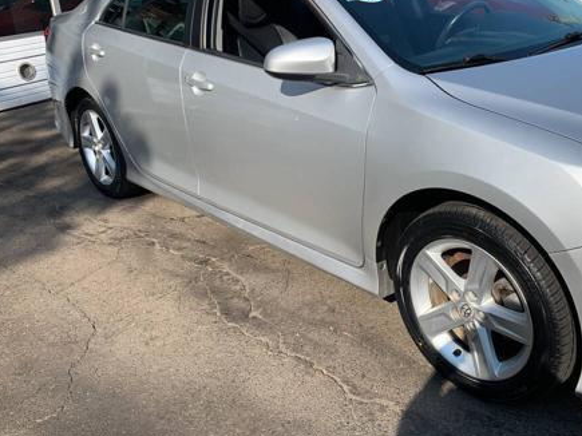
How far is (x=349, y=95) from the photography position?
8.96ft

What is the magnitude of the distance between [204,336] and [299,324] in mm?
433

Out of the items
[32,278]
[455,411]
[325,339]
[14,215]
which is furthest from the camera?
[14,215]

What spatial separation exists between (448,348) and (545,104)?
98cm

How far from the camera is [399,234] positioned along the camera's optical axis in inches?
108

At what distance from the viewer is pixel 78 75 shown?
4.61 metres

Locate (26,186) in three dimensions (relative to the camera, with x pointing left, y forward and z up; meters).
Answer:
(1.97, 5.37, 0.24)

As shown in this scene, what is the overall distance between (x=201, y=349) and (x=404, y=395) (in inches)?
37.3

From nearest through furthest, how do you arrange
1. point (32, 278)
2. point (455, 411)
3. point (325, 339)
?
point (455, 411), point (325, 339), point (32, 278)

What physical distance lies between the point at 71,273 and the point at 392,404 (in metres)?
2.11

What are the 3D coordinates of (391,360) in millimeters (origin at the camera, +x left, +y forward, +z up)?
(-414, 2910, -585)

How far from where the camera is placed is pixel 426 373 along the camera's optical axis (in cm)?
281

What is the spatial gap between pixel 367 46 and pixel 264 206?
945 millimetres

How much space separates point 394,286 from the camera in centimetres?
284

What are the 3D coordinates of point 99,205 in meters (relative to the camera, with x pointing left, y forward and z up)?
(1.30, 4.91, 0.09)

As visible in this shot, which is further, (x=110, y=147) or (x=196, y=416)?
(x=110, y=147)

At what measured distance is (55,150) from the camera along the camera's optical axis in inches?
245

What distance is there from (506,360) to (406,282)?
46cm

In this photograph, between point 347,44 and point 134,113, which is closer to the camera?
point 347,44

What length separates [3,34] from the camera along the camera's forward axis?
7881mm

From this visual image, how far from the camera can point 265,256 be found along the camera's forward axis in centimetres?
393

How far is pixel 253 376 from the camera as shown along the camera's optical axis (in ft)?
9.61

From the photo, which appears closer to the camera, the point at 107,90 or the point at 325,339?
the point at 325,339
